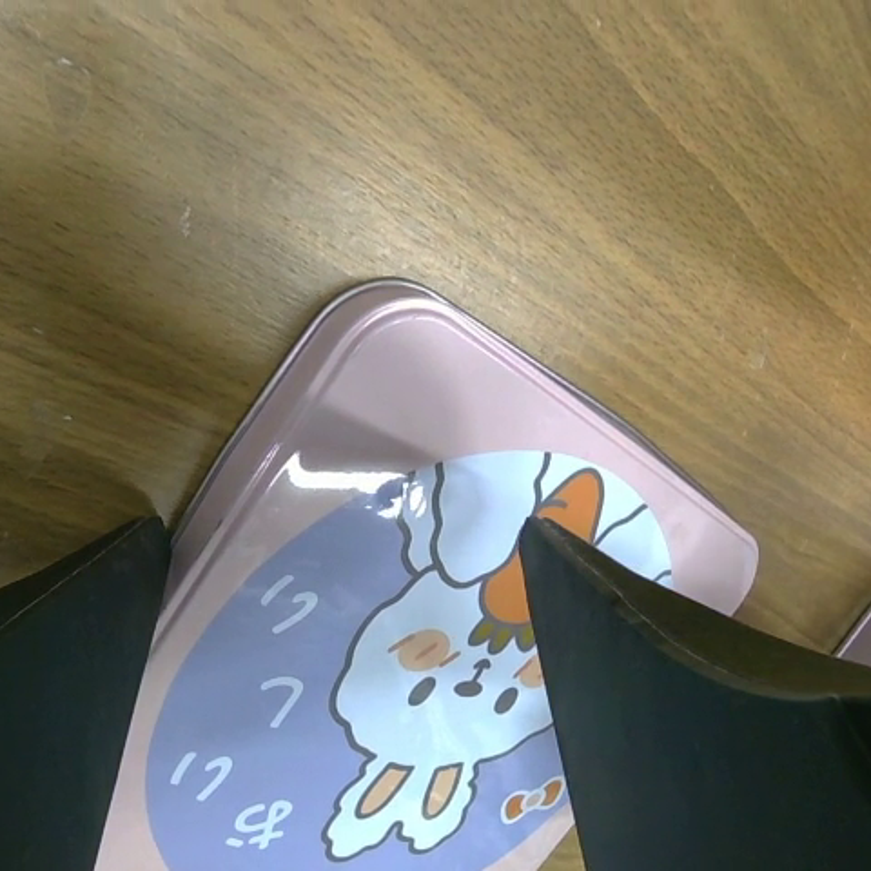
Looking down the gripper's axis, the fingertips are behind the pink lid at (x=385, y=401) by 1 inch.
